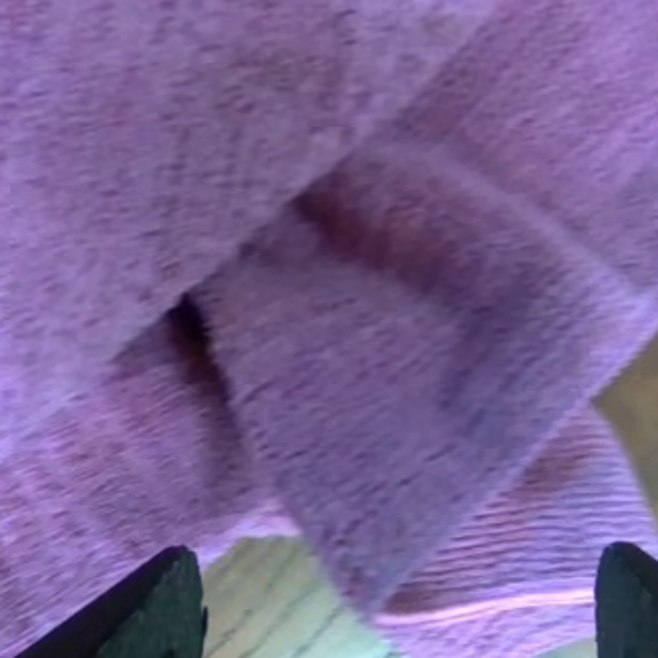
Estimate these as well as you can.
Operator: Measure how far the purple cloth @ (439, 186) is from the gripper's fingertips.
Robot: About 83 millimetres from the purple cloth @ (439, 186).
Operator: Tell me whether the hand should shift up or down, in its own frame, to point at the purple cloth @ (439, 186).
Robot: Move the gripper up.
